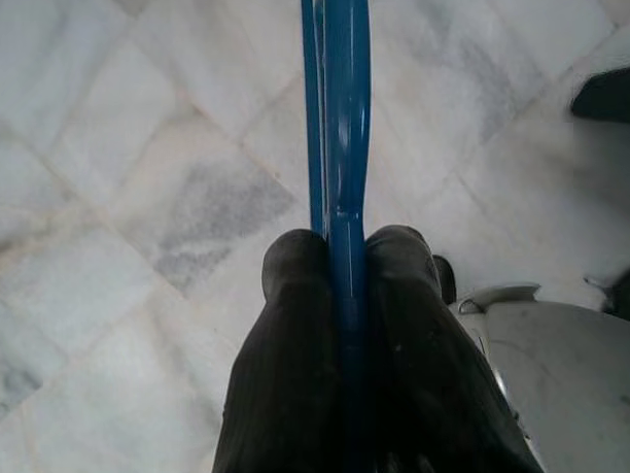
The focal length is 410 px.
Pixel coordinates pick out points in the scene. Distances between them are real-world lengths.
The straight-line distance between point 251,218 and point 116,339 is 30.2 centimetres.
Along the camera's viewing axis, point 239,235 is 64.7 centimetres out.
Point 291,60 appears at a camera distance of 62.2 centimetres.
The scene depth at point 484,278 is 60.5 centimetres.
In camera coordinates, point 422,306 has a depth of 6.7 centimetres.
The Euclidean distance from point 422,306 to point 239,235 measures 59.6 centimetres.
